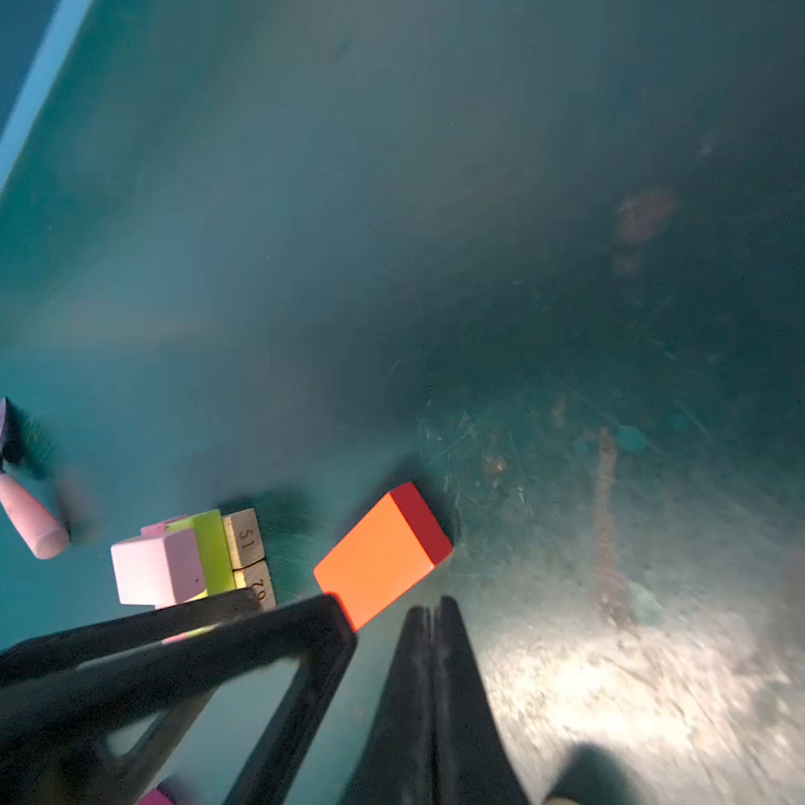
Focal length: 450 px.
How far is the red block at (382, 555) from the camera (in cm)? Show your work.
Physical size: about 3.0 cm
Endpoints: (356, 523), (410, 589)
Size in pixels = sqrt((410 - 356)^2 + (589 - 523)^2) = 85 px
Depth = focal length * physical size / size in pixels = 450 * 3.0 / 85 = 15.9 cm
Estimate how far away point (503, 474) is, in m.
0.155
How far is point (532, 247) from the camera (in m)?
0.144
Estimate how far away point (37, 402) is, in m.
0.425
